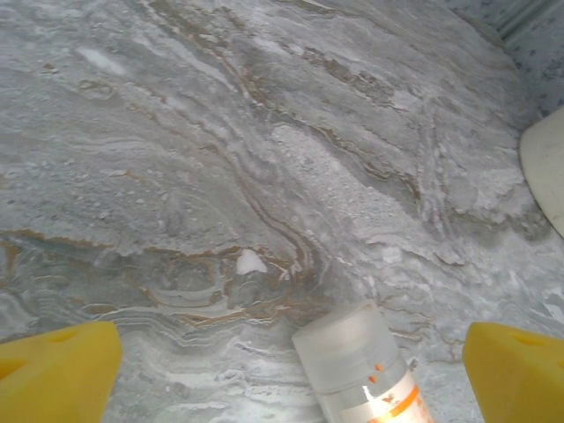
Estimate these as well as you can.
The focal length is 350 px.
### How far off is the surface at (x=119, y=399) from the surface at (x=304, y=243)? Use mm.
Close to 152 mm.

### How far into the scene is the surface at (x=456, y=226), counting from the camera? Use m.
About 0.36 m from the camera.

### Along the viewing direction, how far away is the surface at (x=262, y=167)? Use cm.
Roughly 27 cm from the viewpoint.

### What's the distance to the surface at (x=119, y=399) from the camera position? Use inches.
It's about 7 in away.

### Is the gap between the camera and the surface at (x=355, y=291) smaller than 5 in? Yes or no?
No.

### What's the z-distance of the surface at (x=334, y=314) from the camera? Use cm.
Looks like 22 cm.

